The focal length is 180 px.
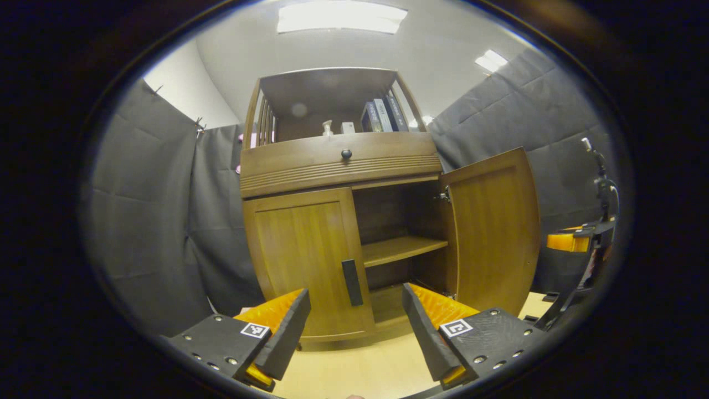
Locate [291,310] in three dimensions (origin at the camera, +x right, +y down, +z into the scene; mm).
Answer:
(-41, 80, 93)

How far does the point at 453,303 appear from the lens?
86 mm

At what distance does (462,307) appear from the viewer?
7.8 cm

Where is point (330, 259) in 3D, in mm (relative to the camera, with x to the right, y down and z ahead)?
(-47, 134, 355)

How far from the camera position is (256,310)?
83mm

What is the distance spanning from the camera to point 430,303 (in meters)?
0.093

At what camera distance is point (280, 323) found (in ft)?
0.241

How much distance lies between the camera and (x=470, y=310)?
0.072 meters

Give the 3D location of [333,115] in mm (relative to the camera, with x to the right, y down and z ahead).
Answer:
(-97, -493, 775)

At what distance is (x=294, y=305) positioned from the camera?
10.0cm

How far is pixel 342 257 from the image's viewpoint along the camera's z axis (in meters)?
0.358

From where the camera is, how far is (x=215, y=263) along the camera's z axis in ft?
2.258
